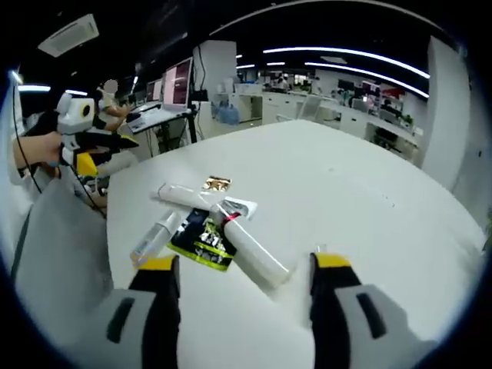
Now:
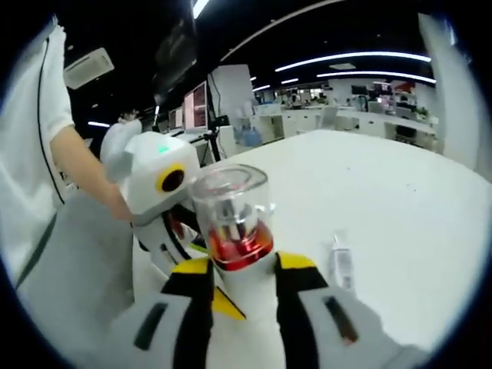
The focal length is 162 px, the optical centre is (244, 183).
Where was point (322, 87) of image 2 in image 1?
[308, 74]
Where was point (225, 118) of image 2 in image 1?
[204, 92]
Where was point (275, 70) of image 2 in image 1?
[263, 51]
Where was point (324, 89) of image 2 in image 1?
[309, 77]
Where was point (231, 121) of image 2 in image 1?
[210, 96]
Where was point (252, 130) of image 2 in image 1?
[230, 107]
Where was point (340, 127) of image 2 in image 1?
[321, 117]
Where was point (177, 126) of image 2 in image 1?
[154, 98]
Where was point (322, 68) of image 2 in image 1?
[312, 57]
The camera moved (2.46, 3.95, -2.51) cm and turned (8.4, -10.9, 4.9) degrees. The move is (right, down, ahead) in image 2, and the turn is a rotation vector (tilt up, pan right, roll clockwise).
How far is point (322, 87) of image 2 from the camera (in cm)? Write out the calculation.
Match in image 1: (308, 74)
Lens distortion: too large to triangulate
Estimated depth ≈ 425.5 cm
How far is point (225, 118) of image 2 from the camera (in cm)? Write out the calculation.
Match in image 1: (204, 92)
Lens distortion: too large to triangulate
Estimated depth ≈ 412.2 cm
